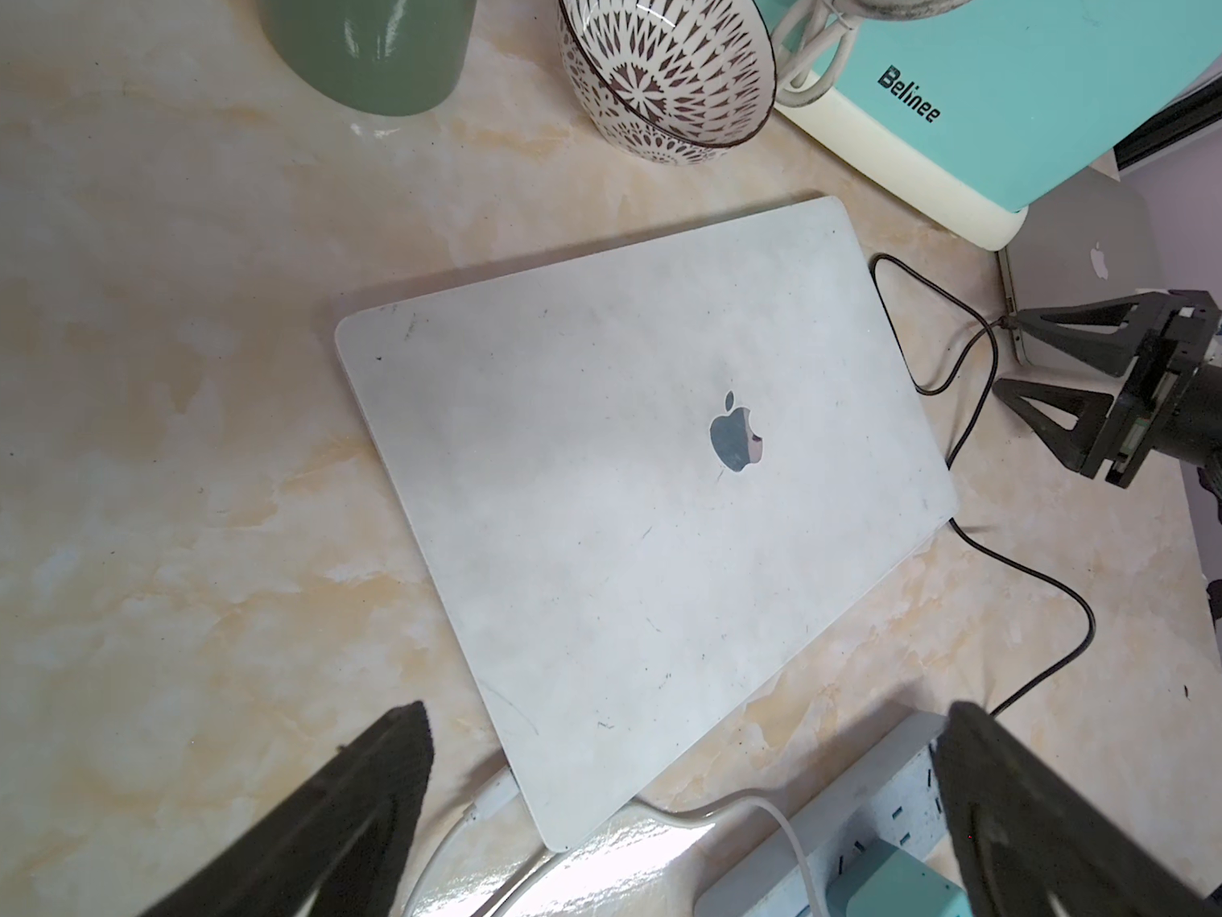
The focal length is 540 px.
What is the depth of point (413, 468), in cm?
20.4
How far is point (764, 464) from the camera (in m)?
0.28
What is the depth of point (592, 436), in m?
0.24
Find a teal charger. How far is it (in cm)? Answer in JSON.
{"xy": [888, 896], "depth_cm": 22.9}
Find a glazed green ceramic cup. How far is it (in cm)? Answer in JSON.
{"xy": [373, 30], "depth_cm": 19.5}
